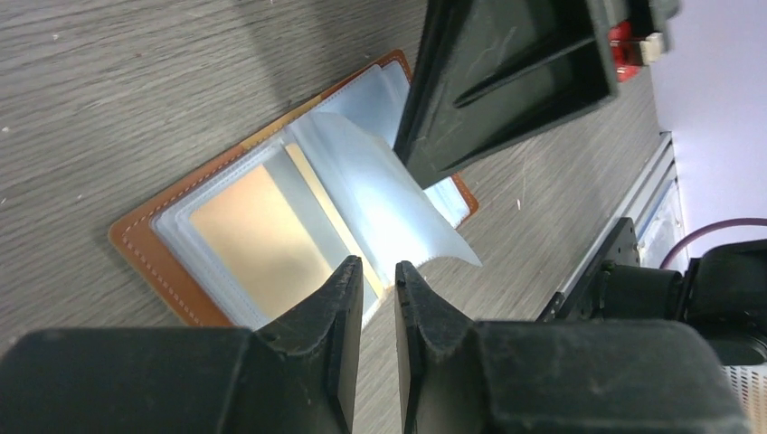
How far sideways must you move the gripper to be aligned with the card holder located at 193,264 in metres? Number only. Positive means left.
0.065
